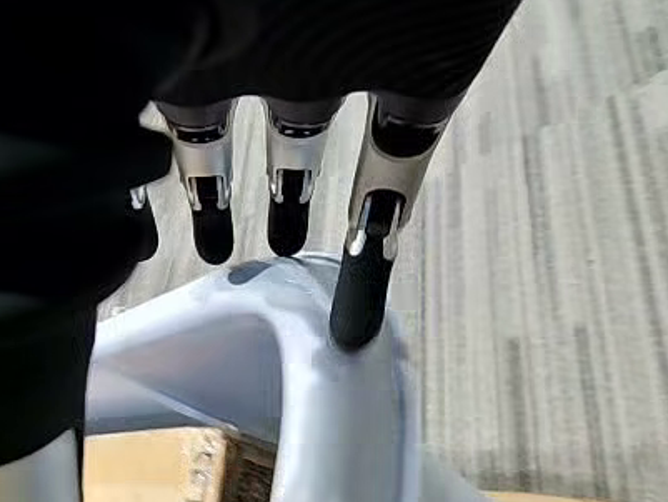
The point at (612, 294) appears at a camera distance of 22.4 in.
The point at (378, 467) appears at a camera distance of 4.1 in.
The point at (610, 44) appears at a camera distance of 28.7 in.
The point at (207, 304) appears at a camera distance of 6.4 in.
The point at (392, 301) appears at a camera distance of 28.7 in.
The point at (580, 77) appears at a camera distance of 28.9 in.
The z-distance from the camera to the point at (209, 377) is 7.6 in.
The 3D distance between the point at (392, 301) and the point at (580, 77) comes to 13.7 in.
